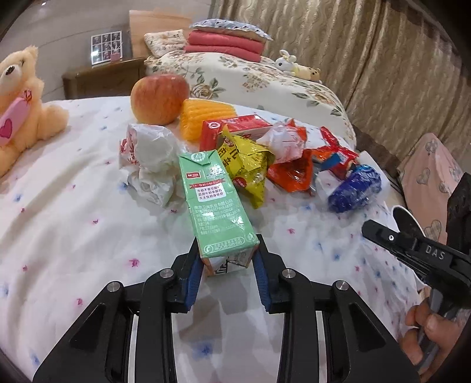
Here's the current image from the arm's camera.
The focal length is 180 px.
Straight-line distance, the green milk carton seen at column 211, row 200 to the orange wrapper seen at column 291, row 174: 116 mm.
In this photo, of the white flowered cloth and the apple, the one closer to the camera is the white flowered cloth.
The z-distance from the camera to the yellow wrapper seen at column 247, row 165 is 131 mm.
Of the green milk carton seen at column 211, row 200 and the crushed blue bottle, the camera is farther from the crushed blue bottle.
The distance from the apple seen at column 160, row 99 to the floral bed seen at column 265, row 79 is 817 mm.
